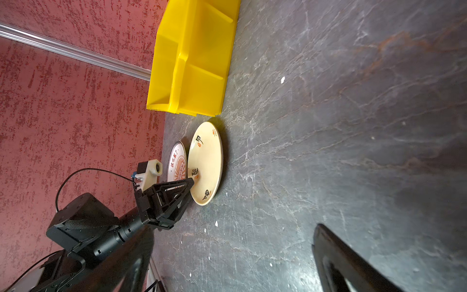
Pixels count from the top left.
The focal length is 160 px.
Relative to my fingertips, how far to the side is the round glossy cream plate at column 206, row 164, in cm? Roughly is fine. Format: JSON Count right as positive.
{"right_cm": -5}
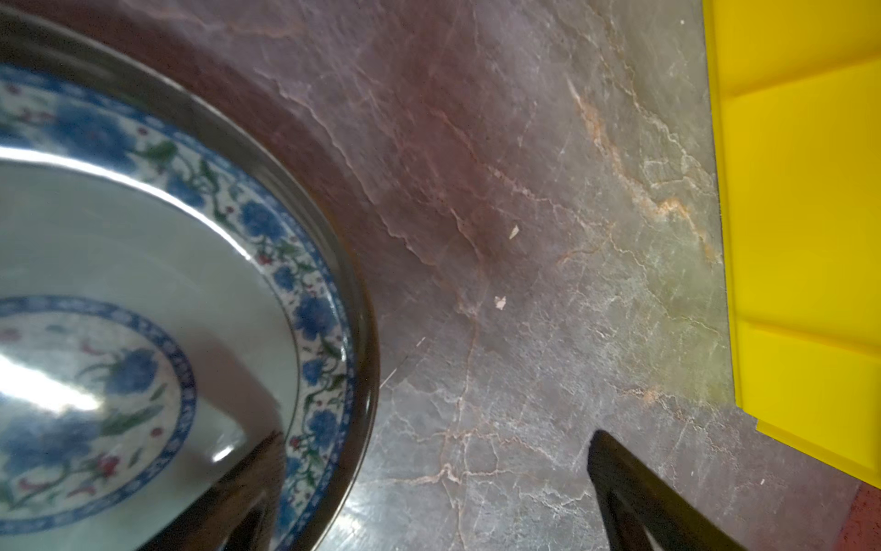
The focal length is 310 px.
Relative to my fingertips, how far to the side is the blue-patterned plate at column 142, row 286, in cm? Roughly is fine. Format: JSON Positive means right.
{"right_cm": -7}
